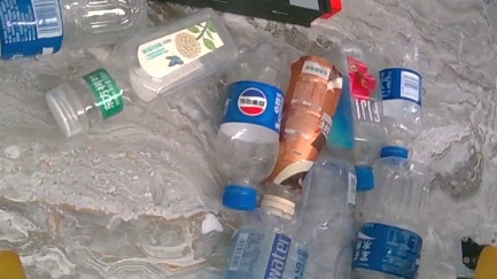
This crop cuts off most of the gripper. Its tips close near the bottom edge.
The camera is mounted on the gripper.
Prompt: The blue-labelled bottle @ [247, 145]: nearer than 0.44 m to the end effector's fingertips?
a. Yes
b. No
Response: a. Yes

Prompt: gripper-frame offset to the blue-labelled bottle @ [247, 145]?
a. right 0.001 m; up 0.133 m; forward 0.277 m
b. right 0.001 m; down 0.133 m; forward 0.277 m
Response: b. right 0.001 m; down 0.133 m; forward 0.277 m

